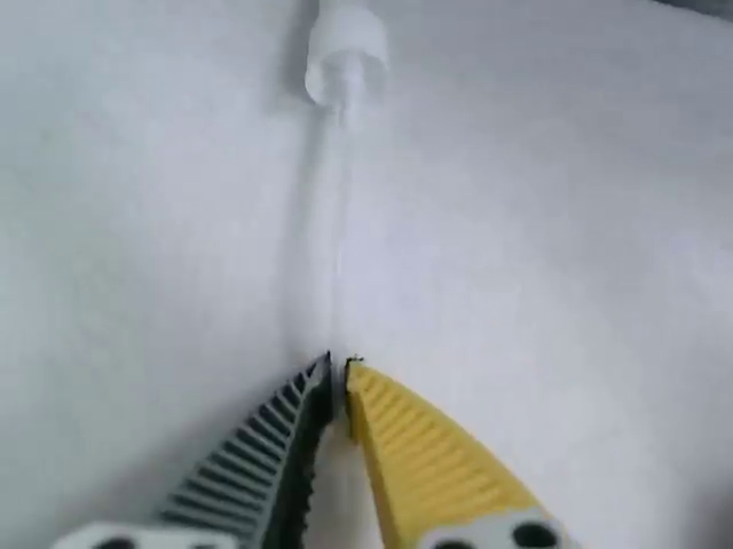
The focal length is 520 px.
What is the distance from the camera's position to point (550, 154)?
0.156 metres

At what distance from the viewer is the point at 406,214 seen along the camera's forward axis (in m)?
0.143

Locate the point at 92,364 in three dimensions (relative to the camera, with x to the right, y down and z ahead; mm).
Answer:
(-64, 21, 120)

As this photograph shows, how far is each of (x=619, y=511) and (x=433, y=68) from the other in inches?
5.23

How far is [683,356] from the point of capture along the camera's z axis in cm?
14.0

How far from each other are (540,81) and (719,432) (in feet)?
0.372

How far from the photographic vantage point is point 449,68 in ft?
0.533

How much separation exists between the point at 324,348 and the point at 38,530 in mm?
71

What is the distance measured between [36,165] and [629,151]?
0.169 m

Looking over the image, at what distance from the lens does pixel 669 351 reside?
0.140 m

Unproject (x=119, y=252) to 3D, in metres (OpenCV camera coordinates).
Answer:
(-0.062, -0.006, 0.129)

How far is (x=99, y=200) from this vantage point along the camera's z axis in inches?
5.24

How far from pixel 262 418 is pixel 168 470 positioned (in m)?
0.028

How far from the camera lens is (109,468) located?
113 millimetres

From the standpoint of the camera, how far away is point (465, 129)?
0.156 m

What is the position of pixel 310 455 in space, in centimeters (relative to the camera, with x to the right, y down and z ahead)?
(-1.1, 3.6, 10.4)

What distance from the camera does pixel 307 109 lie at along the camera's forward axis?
15.1 centimetres

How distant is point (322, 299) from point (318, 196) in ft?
0.097
